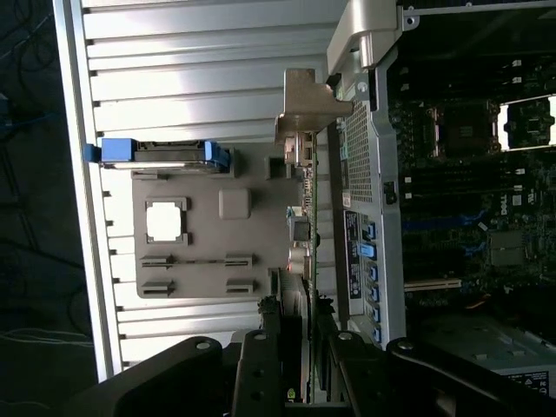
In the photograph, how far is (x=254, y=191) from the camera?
0.46m

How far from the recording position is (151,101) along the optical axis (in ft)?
1.49

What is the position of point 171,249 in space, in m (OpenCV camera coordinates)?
(-0.142, 0.050, 0.461)

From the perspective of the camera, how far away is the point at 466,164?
44.6 cm

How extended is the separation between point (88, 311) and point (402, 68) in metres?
1.35

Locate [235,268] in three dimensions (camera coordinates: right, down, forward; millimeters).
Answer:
(-56, 75, 465)

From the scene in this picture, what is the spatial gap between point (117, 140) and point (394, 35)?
0.26 m

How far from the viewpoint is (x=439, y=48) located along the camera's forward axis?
15.87 inches

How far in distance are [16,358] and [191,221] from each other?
1376 millimetres

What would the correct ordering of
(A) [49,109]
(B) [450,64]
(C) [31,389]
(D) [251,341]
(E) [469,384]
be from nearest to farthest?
(E) [469,384] < (D) [251,341] < (B) [450,64] < (A) [49,109] < (C) [31,389]

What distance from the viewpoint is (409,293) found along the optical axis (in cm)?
45.2

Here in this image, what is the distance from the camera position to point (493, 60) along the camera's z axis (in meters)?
0.43

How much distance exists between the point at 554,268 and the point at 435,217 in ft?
0.60

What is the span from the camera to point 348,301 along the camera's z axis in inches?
18.20

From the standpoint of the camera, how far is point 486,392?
7.8 centimetres

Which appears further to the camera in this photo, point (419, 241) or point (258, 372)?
point (419, 241)

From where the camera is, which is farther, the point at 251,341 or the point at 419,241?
the point at 419,241

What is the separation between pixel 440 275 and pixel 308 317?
0.38m

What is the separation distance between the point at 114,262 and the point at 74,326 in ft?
3.49

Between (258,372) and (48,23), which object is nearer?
(258,372)

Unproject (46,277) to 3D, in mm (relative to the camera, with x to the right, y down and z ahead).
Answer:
(-872, 245, 1280)

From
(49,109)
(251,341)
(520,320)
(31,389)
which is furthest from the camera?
(31,389)

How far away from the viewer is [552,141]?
40.1 cm
